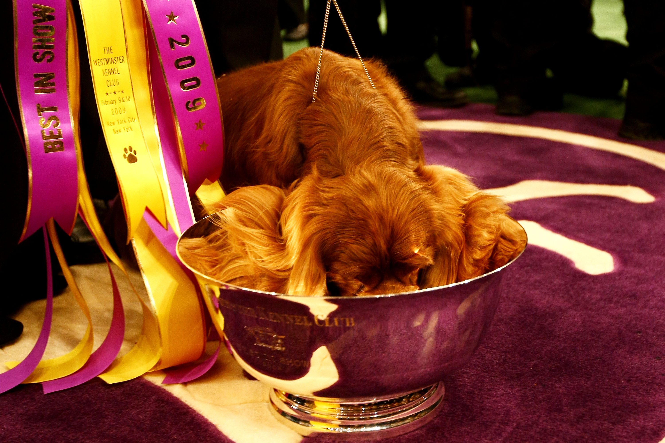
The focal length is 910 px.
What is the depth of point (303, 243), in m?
0.98
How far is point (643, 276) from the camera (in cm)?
128.4
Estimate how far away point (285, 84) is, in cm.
116.8
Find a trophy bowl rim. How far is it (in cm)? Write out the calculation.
Location: (332, 297)
Endpoints: (178, 257), (519, 257)
Apparent size = 519 - 178 = 341 px
True size ≈ 35.0 cm
Distance from the camera = focal length * true size / apparent size = 910 * 35.0 / 341 = 93.4 cm
